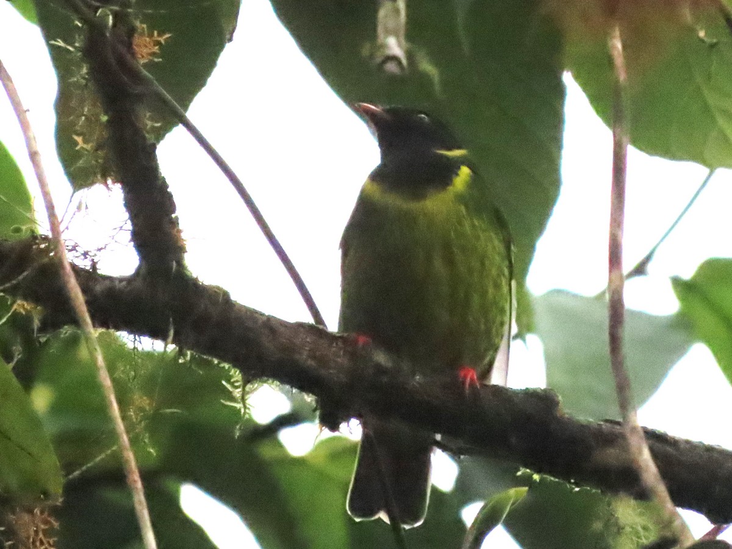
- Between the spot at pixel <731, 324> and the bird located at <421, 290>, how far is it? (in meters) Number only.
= 0.123
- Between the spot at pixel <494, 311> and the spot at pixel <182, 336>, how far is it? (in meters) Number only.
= 0.180
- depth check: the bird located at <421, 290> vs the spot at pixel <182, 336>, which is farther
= bird located at <421, 290>
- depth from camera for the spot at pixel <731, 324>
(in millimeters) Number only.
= 511
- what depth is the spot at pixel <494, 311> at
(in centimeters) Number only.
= 59.6
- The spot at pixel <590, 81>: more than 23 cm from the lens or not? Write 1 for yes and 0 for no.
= 1
